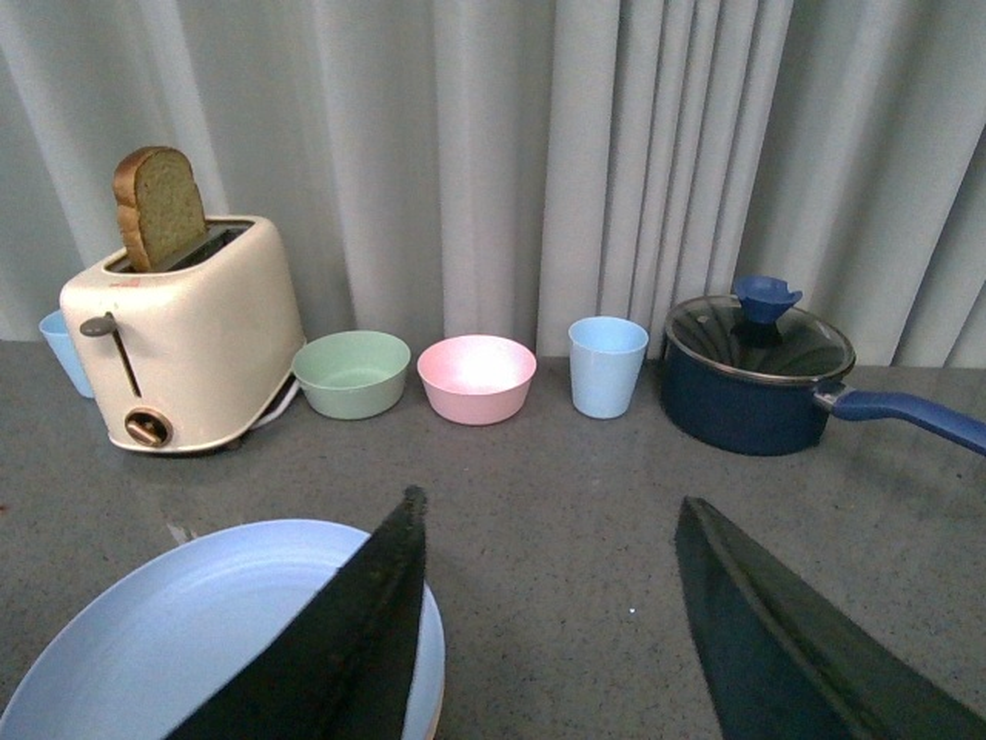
Question: Determine the left-right offset of the light blue plate @ (170, 632) from the fingertips. In m, please.
Answer: Looks like 0.205 m to the left.

Question: How much more forward travel do the fingers need to be level with the light blue plate @ (170, 632) in m?
Answer: I'd say 0.165 m.

